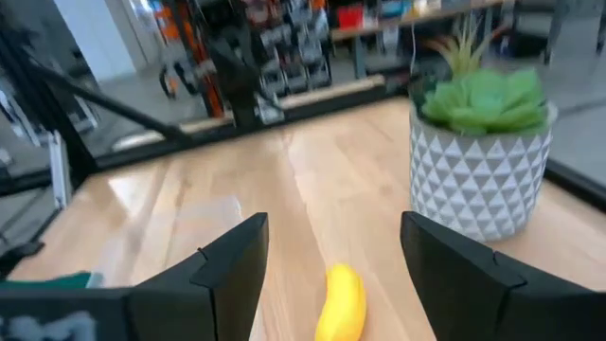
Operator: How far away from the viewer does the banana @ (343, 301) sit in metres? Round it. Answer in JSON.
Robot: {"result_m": 0.3}
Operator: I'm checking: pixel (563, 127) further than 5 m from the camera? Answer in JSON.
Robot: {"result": false}
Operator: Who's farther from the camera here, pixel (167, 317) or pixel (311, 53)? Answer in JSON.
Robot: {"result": "pixel (311, 53)"}
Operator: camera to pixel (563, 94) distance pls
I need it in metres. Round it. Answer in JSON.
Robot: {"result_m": 2.4}
